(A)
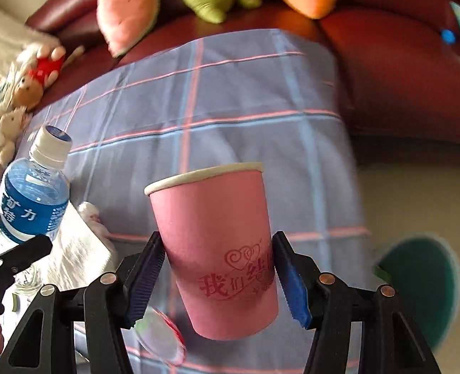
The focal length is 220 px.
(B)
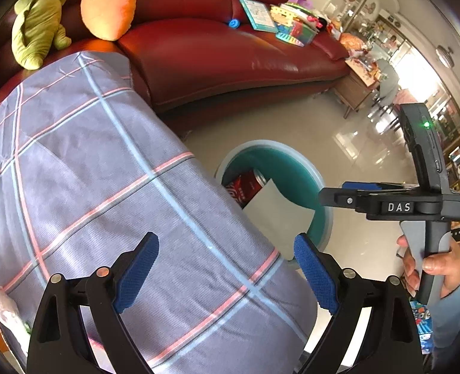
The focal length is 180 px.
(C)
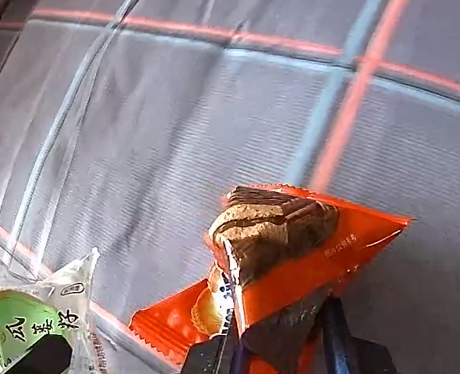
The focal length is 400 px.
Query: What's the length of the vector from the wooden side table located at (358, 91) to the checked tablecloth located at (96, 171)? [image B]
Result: roughly 188.3 cm
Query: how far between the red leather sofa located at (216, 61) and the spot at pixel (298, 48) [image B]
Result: roughly 71.1 cm
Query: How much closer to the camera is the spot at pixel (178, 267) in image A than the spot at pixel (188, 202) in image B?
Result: 7.9 cm
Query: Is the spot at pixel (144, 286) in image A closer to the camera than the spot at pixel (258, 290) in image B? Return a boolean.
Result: true
